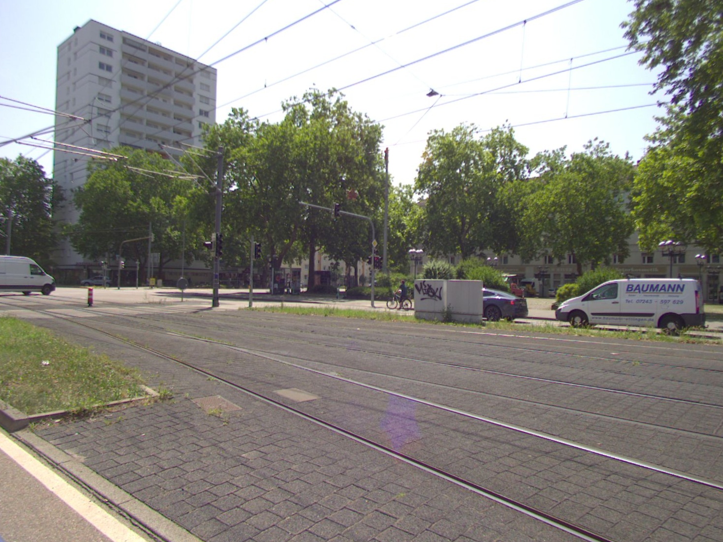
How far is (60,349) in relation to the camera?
808 cm

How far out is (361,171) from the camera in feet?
147

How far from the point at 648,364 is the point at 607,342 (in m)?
3.69

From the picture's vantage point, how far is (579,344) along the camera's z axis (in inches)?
457

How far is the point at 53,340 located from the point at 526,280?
213 feet

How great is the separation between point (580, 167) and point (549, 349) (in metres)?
50.4

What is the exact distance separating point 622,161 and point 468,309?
47392 millimetres

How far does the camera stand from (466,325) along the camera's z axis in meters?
15.4

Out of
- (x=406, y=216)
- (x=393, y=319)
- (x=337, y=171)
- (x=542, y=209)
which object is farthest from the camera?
(x=406, y=216)

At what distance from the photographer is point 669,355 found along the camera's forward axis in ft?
32.7

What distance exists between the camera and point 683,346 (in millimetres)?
11756

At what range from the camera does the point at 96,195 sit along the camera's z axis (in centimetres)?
6907

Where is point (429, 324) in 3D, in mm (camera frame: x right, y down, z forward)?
(2163, 1654, 15676)

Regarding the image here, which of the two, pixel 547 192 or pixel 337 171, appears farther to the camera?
pixel 547 192

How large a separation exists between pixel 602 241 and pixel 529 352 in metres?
46.2

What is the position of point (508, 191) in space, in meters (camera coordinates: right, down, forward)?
(18.28, -9.64, 61.32)

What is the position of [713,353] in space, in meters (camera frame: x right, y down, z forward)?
(7.34, 1.68, 10.45)

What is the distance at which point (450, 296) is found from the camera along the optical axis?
16466 mm

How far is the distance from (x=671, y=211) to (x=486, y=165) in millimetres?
39976

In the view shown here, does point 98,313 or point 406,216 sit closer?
point 98,313

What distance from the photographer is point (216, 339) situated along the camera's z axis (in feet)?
35.0

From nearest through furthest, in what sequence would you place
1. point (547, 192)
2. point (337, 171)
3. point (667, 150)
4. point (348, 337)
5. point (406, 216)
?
1. point (348, 337)
2. point (667, 150)
3. point (337, 171)
4. point (547, 192)
5. point (406, 216)

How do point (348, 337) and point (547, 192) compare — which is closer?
point (348, 337)
